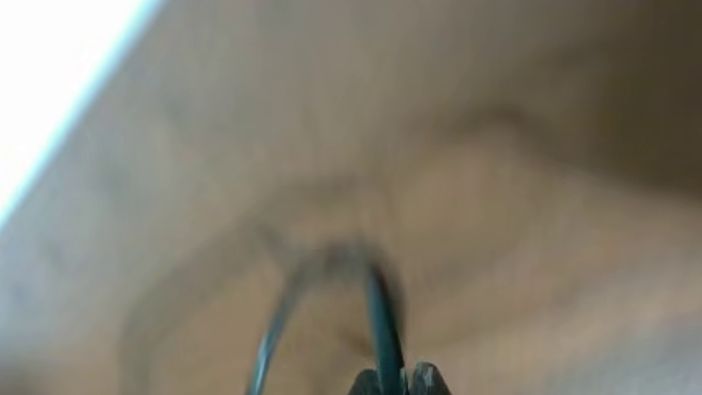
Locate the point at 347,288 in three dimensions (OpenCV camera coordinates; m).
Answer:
(-0.001, 0.046, 0.271)

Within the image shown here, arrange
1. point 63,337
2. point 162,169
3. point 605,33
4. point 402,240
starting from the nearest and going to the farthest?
point 605,33
point 402,240
point 162,169
point 63,337

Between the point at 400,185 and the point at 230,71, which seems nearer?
the point at 400,185

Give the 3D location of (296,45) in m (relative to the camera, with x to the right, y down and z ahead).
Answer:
(-0.030, -0.086, 0.313)

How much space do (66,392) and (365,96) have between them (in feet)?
1.195

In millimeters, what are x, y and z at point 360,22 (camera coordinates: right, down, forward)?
(6, -91, 285)

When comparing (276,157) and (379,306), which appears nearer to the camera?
(379,306)

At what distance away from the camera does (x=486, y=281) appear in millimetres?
224

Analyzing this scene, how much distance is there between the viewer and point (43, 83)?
0.437 meters

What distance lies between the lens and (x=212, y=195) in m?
0.349

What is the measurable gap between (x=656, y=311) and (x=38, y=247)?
0.507 metres

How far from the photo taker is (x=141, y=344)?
0.383 meters

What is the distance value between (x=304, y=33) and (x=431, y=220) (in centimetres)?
13.8

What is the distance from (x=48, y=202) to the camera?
49.8cm

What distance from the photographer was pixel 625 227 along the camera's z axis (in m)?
0.192

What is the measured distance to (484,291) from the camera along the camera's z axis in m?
0.224

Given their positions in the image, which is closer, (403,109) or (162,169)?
(403,109)

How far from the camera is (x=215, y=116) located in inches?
13.94

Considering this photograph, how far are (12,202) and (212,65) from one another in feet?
1.045

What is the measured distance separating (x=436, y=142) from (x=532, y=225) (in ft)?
0.197

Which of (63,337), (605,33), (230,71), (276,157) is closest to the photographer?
(605,33)

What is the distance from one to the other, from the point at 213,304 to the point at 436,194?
16.9cm

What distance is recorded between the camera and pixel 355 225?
27.2 centimetres
